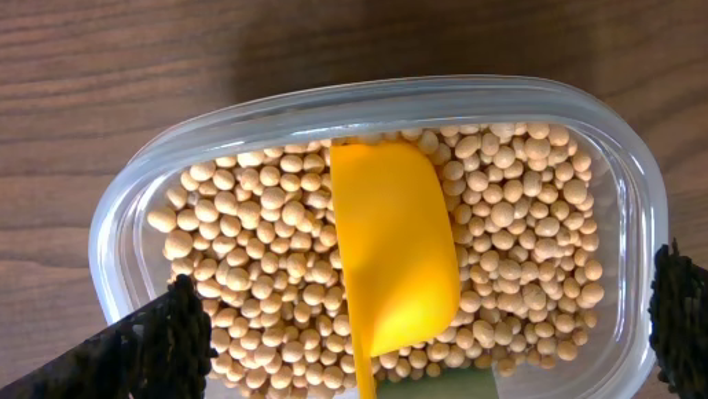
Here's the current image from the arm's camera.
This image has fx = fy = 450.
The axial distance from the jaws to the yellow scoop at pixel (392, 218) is 3.5 centimeters.
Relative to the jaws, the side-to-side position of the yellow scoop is 0.6 centimeters to the left.
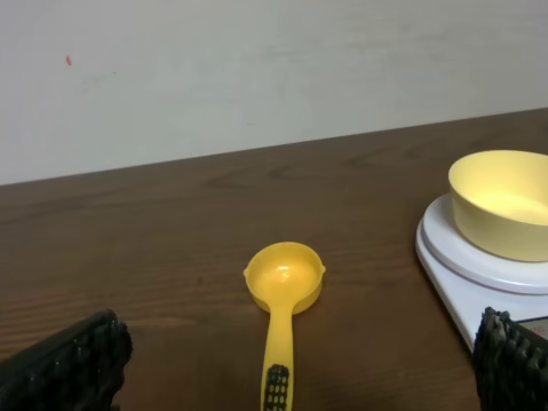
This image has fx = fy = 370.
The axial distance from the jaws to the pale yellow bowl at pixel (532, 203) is 23.4 centimeters.
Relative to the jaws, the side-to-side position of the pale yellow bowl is 20.8 centimeters to the right.
